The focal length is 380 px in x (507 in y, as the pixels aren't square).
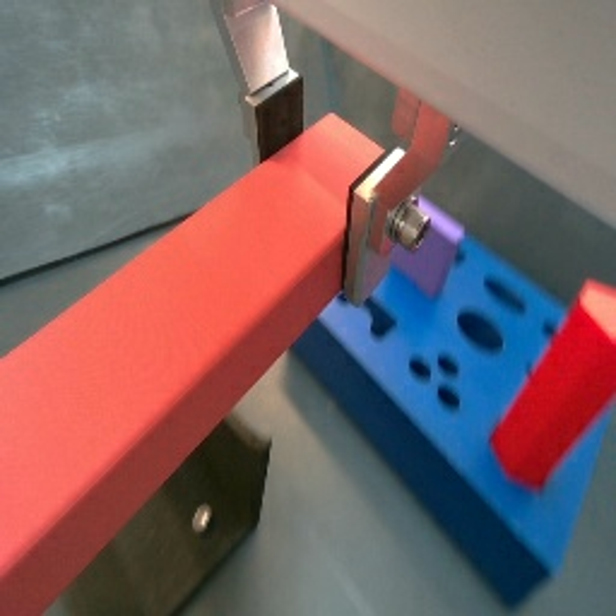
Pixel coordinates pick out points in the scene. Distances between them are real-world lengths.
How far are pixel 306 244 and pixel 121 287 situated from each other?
0.053 meters

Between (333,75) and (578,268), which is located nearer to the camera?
(578,268)

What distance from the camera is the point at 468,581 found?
0.850 ft

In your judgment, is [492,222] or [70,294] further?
[492,222]

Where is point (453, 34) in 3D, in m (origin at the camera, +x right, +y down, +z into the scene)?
(0.025, -0.034, 0.061)

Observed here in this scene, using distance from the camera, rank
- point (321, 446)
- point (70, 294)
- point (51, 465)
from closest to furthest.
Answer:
point (51, 465) < point (321, 446) < point (70, 294)

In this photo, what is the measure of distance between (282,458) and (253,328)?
0.678 ft

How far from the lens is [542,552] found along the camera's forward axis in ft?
0.744

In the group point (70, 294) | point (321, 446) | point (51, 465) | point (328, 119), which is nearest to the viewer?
point (51, 465)

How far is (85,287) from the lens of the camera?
35.5 centimetres

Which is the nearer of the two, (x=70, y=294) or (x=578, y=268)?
(x=70, y=294)

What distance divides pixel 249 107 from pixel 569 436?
0.233 metres

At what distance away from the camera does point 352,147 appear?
0.449 ft

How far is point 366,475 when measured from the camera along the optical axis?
0.963 ft

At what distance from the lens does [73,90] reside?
1.251 feet

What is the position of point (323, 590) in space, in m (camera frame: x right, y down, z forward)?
(0.015, 0.137, 0.240)

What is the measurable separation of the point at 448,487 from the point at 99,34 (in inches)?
18.61

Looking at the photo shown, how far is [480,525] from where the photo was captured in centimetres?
25.1

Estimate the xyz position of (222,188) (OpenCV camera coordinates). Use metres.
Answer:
(-0.099, -0.113, 0.474)

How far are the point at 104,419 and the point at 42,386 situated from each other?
18 mm

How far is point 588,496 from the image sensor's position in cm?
31.8

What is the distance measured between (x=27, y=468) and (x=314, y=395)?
26.1 centimetres

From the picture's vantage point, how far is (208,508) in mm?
243
